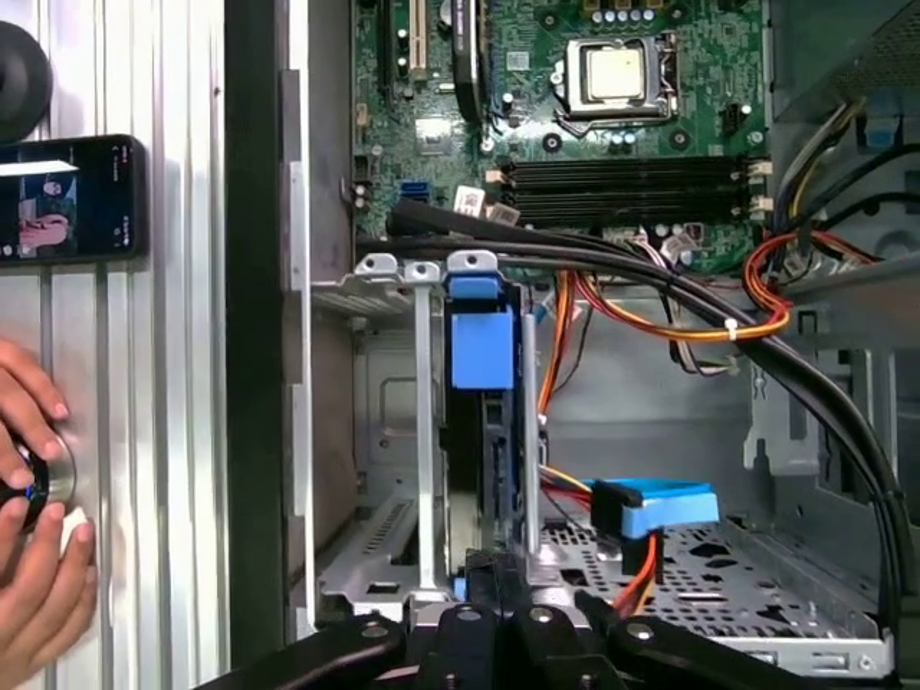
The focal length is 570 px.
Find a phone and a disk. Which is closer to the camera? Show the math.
Phone: at (72, 197), depth ≈ 36.2 cm
Disk: at (482, 430), depth ≈ 20.2 cm
Compare the depths: 20.2 < 36.2
Closer to the camera: disk
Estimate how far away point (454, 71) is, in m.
0.275
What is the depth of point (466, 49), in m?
0.271
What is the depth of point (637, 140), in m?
0.334
